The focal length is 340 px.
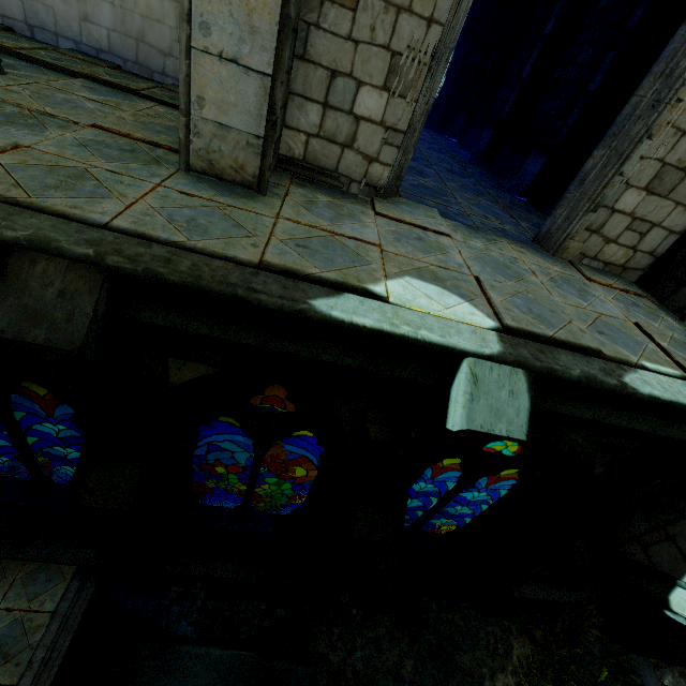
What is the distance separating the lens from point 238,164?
3.48m

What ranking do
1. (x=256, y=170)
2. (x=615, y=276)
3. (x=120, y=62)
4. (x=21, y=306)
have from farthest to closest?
(x=120, y=62) → (x=615, y=276) → (x=256, y=170) → (x=21, y=306)

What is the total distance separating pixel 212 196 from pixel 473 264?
2.89 metres

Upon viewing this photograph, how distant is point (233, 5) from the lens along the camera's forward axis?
2730 mm

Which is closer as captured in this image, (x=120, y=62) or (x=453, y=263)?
(x=453, y=263)

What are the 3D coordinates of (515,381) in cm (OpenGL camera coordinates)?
(138, -30, -274)

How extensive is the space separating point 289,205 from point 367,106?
165 centimetres

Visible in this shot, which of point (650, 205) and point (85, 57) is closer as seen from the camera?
point (650, 205)

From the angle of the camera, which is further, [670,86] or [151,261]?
[670,86]

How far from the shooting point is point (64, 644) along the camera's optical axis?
17.0 ft

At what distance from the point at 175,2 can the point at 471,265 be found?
6.24 metres

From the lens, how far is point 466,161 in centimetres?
1005

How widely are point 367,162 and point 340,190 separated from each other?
1.62ft

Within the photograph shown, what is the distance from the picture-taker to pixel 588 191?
4758 mm

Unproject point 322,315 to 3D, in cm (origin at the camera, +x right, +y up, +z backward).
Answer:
(-15, 19, -244)

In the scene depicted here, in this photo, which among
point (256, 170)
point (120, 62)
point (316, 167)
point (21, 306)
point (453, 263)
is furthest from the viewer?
point (120, 62)

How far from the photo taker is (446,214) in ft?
16.8

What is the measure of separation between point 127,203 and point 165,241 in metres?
0.62

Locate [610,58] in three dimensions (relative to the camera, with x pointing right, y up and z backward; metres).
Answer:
(5.27, 5.60, -6.75)

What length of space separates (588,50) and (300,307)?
10.5 metres

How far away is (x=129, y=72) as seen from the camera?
5785 millimetres

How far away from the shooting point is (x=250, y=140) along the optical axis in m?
3.34

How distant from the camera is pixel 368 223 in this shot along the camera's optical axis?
3.85 metres
